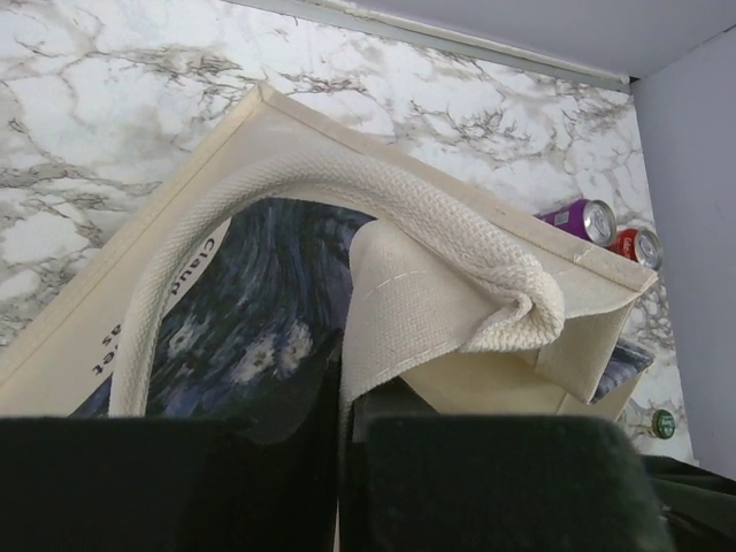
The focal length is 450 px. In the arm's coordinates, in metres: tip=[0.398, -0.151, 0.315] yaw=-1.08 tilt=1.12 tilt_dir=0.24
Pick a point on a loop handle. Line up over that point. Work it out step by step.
Loop handle: pixel (437, 224)
Going straight down, the gripper lands at: (350, 337)
Error right in the picture: about 0.000 m
Error up in the picture: about 0.025 m
Picture right, in the arm's axes = (cos(yaw), sin(yaw)) = (cos(-1.08), sin(-1.08)) = (0.471, -0.882)
Picture up, in the arm's axes = (-sin(yaw), cos(yaw)) = (0.882, 0.471)
Move = error right * picture right + error up * picture up = 0.000 * (0.471, -0.882) + 0.025 * (0.882, 0.471) = (0.022, 0.012) m
Target = tip + move = (0.398, -0.151) + (0.022, 0.012) = (0.420, -0.139) m
Length of the move = sqrt(0.022^2 + 0.012^2) = 0.025 m
Lined up to begin with (within 0.02 m)? 0.025 >= 0.02, so no
